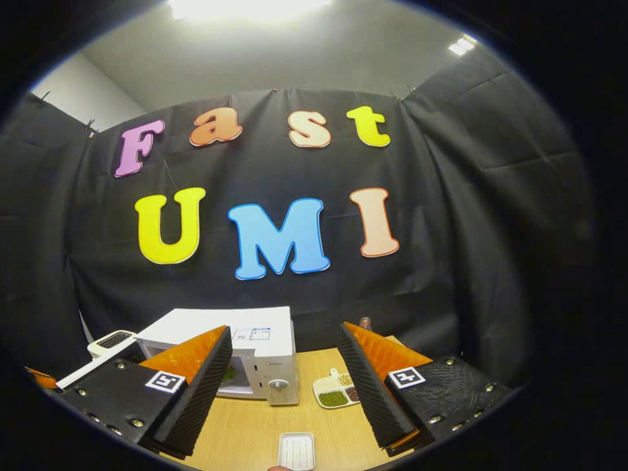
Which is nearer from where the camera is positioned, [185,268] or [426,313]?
[185,268]

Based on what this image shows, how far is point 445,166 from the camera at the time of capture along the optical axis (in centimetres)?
74.0

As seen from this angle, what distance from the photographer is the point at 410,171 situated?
2.725 ft

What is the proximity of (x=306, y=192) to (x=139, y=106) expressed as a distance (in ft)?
7.360

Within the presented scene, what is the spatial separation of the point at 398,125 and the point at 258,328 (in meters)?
1.126

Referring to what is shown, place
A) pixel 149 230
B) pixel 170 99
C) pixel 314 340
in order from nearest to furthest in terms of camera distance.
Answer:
pixel 149 230
pixel 314 340
pixel 170 99

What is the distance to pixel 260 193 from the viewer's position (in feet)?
2.371

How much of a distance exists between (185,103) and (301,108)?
56.5 cm

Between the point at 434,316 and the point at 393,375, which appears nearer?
the point at 393,375

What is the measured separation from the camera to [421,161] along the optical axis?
816 mm

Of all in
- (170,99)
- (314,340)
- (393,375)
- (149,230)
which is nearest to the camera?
(393,375)

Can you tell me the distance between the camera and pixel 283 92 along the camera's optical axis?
77.1 centimetres

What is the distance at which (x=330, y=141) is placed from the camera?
2.616ft

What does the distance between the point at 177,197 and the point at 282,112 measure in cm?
59.9

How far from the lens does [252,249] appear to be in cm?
71.4

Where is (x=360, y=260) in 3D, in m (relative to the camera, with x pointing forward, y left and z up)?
(0.787, -0.182, -0.105)

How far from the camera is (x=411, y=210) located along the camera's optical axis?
82.1cm

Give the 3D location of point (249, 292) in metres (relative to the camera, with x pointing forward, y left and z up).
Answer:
(0.701, 0.227, -0.233)

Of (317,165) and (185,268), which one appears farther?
(317,165)

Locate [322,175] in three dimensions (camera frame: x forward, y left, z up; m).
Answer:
(0.783, -0.040, 0.263)

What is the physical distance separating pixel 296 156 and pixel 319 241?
1.248ft

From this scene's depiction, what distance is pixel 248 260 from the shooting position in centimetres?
70.8

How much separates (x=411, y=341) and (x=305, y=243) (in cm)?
67.4
